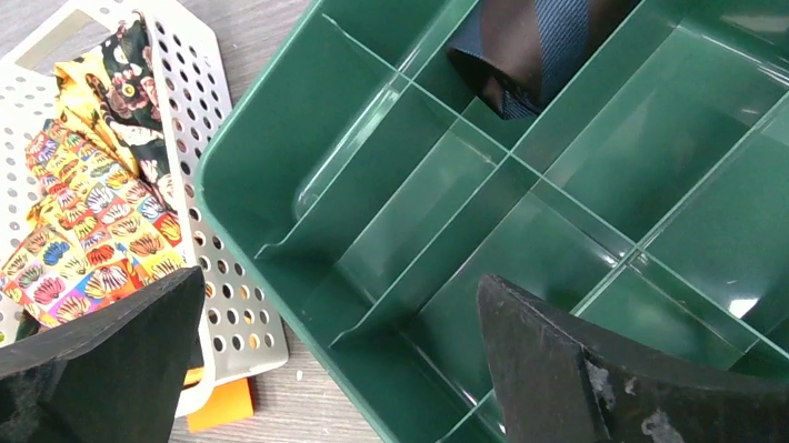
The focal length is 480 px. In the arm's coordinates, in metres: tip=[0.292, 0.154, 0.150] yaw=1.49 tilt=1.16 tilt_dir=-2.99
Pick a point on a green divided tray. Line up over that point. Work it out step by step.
Green divided tray: at (629, 201)
Where the gripper would land: (458, 307)
Offset right in the picture ≈ 0.089 m
Offset up in the picture ≈ 0.049 m
Picture right, in the arm's axes = (cos(yaw), sin(yaw)) = (cos(1.49), sin(1.49)) = (0.081, 0.997)
Picture up, in the arm's axes = (-sin(yaw), cos(yaw)) = (-0.997, 0.081)
Move = offset right × picture right + offset up × picture up = 0.089 × (0.081, 0.997) + 0.049 × (-0.997, 0.081) = (-0.042, 0.093) m
Goal = tip + move = (0.292, 0.154) + (-0.042, 0.093) = (0.250, 0.247) m
Length of the move = √((-0.042)² + 0.093²) = 0.102 m
Lined up before moving (within 0.02 m)? 0.102 ≥ 0.02, so no
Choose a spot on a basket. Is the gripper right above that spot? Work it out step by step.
Basket: at (8, 107)
Where the gripper would land: (458, 307)
Offset right in the picture ≈ -0.339 m
Offset up in the picture ≈ 0.166 m
Picture right, in the arm's axes = (cos(yaw), sin(yaw)) = (cos(1.49), sin(1.49)) = (0.081, 0.997)
Picture up, in the arm's axes = (-sin(yaw), cos(yaw)) = (-0.997, 0.081)
Move = offset right × picture right + offset up × picture up = -0.339 × (0.081, 0.997) + 0.166 × (-0.997, 0.081) = (-0.193, -0.325) m
Goal = tip + move = (0.292, 0.154) + (-0.193, -0.325) = (0.099, -0.171) m
Length of the move = √((-0.193)² + (-0.325)²) = 0.378 m
Lined up (within 0.02 m)? 0.378 ≥ 0.02, so no
